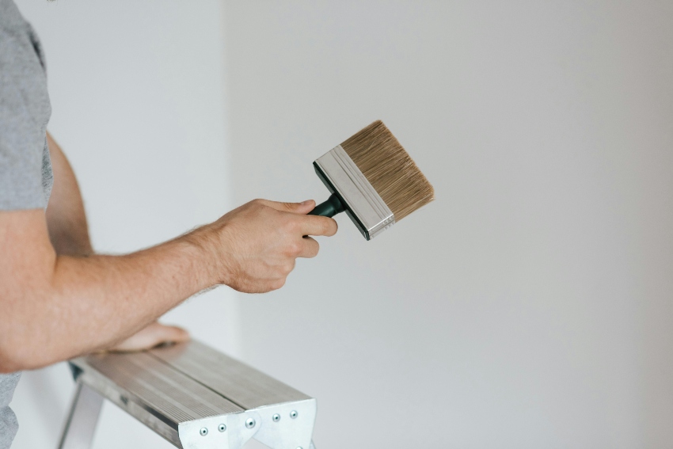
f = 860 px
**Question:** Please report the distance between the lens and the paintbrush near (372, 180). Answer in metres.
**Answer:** 0.98 metres

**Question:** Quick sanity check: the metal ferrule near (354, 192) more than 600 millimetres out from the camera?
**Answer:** yes

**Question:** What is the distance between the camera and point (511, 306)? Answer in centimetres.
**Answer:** 137 centimetres

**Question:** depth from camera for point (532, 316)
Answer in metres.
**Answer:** 1.35 metres

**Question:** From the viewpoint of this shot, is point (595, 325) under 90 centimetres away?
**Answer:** no

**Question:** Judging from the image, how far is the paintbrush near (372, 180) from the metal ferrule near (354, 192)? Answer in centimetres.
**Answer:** 3 centimetres

